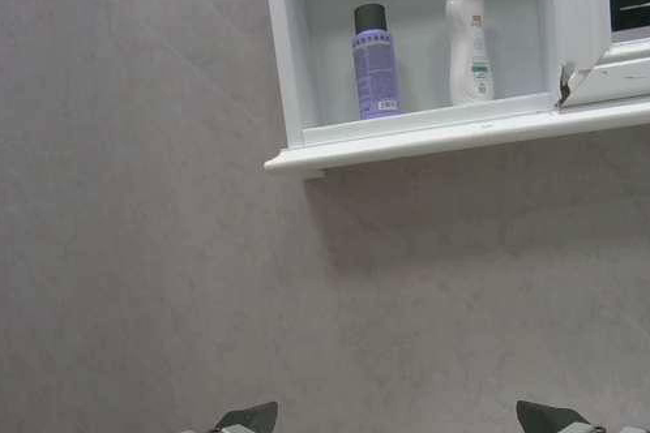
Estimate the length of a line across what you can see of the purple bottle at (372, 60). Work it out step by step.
Real span ≈ 4.5 cm
Edges: (354, 63), (395, 58)
Span in the image = √((395 − 354)² + (63 − 58)²) = 41 px
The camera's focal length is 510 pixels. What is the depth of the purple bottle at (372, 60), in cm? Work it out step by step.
Distance from the camera = focal length × real span / span in the image = 510 × 4.5 / 41 = 56.0 cm
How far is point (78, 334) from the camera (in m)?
0.720
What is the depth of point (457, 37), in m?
0.555
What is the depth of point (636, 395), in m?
0.622
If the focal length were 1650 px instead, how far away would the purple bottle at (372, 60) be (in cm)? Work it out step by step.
Distance from the camera = focal length × real span / span in the image = 1650 × 4.5 / 41 = 181.1 cm
